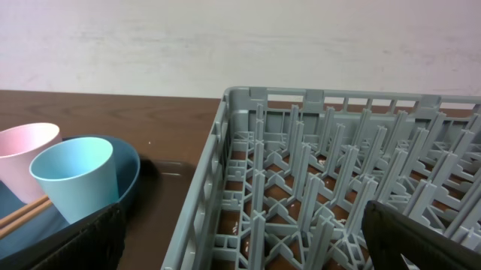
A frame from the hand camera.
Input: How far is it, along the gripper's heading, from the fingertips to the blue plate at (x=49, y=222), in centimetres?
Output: 14.1cm
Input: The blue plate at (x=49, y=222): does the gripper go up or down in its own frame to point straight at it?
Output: down
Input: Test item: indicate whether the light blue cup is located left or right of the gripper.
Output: left
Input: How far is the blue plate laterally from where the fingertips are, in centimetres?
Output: left 22.2cm
